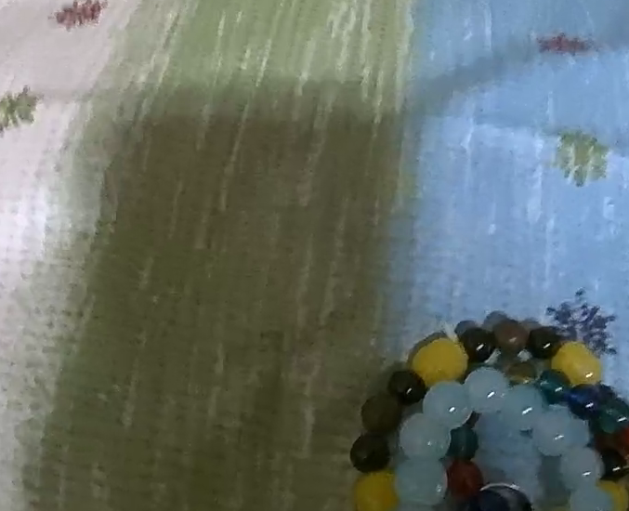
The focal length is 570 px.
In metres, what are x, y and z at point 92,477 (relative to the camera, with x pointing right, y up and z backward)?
(-0.057, -0.051, -0.127)

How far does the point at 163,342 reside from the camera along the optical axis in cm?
14.5

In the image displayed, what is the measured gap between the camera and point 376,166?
17.0cm

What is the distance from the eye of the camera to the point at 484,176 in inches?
6.63

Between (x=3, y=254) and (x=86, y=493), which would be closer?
(x=86, y=493)

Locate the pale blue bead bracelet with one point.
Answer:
[498, 429]

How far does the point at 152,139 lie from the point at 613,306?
148 millimetres

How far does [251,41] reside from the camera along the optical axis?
0.19m

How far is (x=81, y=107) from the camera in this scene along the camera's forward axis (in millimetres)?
178

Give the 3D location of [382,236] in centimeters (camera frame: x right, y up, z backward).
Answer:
(1.9, 0.5, -16.0)

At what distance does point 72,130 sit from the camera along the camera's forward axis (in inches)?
6.84

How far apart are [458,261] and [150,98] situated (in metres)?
0.11

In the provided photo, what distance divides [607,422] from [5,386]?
163 mm

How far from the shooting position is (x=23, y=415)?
0.13 metres

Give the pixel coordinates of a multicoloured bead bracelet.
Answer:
(448, 359)

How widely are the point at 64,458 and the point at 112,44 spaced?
0.14 metres

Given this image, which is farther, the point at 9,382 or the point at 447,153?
the point at 447,153

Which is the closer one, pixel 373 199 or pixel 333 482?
pixel 333 482

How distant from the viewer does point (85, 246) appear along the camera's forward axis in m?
0.16
